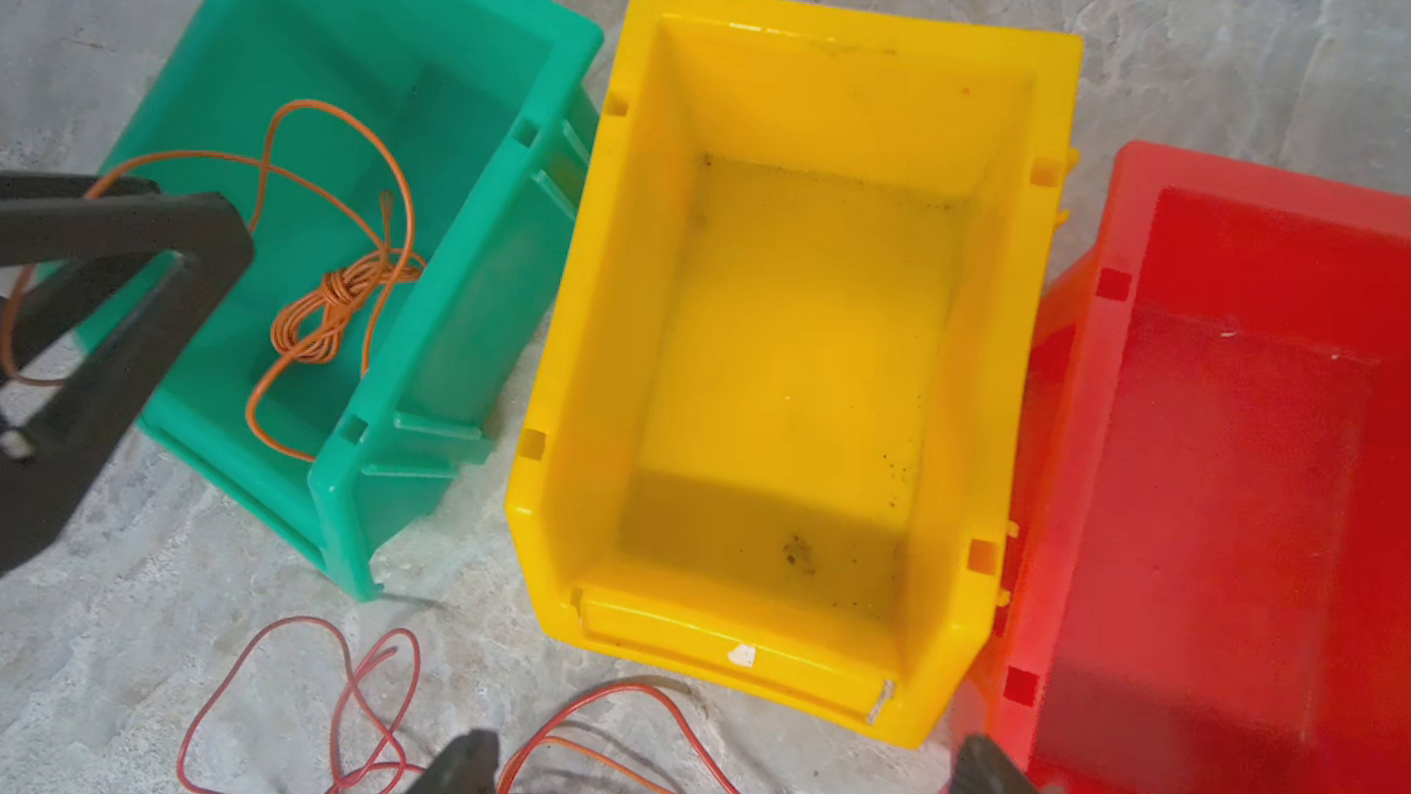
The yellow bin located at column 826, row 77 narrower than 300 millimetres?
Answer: yes
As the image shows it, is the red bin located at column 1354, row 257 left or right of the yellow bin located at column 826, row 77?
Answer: right
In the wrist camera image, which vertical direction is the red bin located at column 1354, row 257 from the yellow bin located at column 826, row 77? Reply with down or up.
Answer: down
